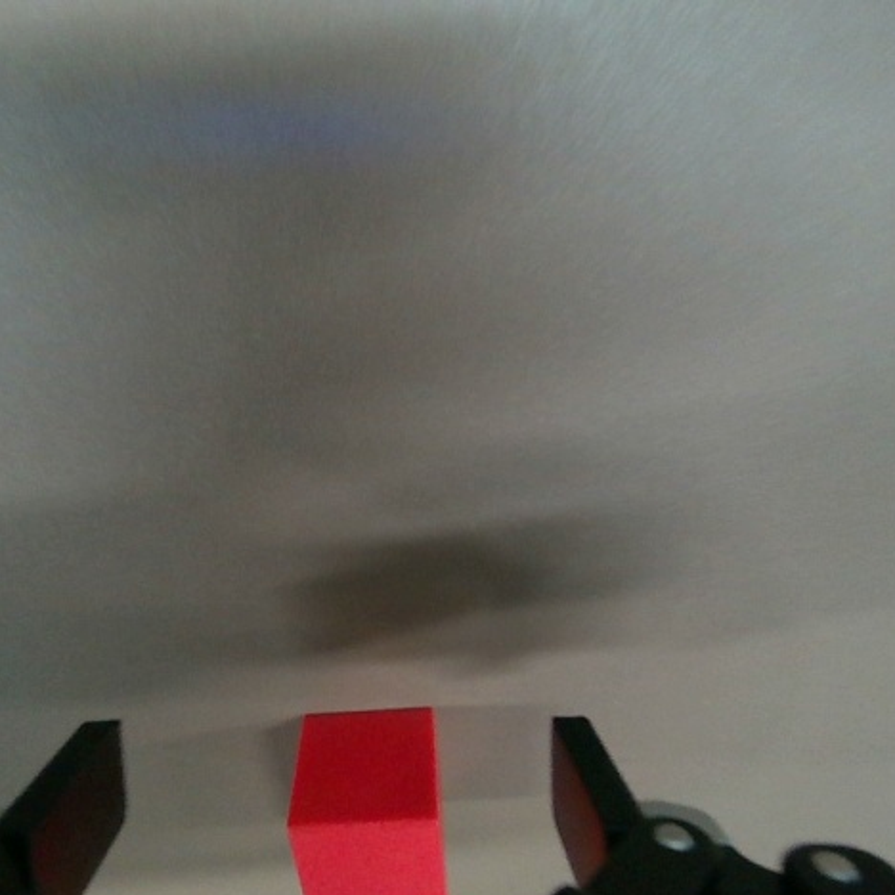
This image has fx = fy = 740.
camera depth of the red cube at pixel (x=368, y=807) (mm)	174
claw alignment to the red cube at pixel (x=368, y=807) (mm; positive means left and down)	[-6, +23]
